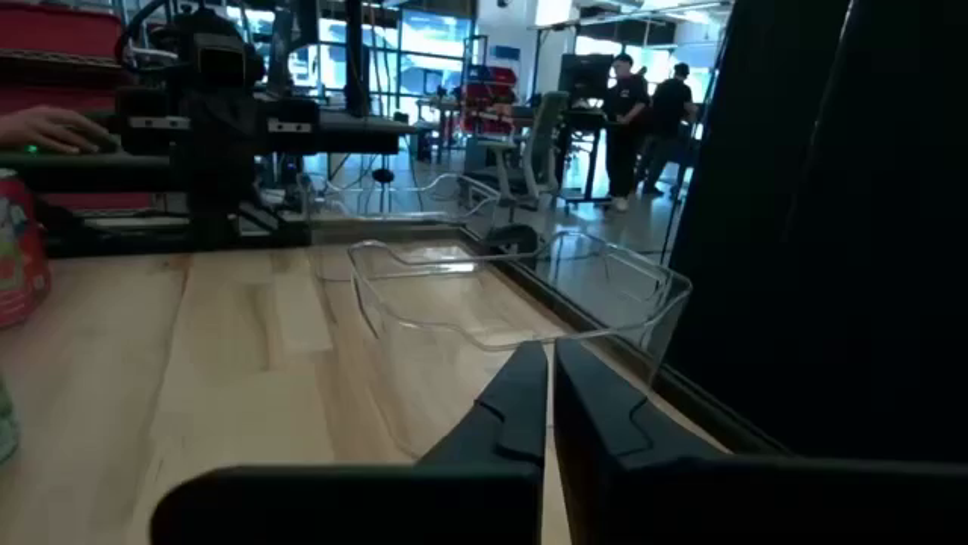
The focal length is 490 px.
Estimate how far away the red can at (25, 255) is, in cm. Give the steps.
Real size ~ 12.8 cm
Endpoints: (25, 189), (25, 318)
Size in the image = 318 - 189 = 129 px
Depth = focal length * real size / size in the image = 490 * 12.8 / 129 = 48.6 cm
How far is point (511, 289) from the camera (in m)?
0.629
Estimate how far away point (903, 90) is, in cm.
106.1
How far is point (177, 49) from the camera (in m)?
0.531
